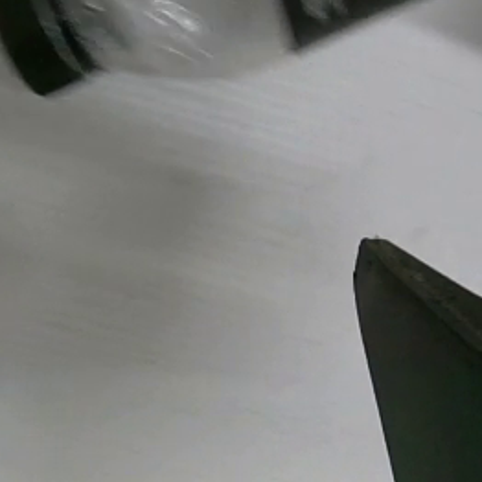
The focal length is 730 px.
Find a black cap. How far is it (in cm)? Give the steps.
Location: (37, 35)
Opposite edges: (5, 44), (67, 16)
Size in pixels = sqrt((67 - 5)^2 + (44 - 16)^2) = 68 px
Physical size: about 1.6 cm
Distance = focal length * physical size / size in pixels = 730 * 1.6 / 68 = 17.2 cm
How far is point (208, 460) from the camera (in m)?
0.265
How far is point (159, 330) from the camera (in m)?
0.243
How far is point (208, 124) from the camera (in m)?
0.218
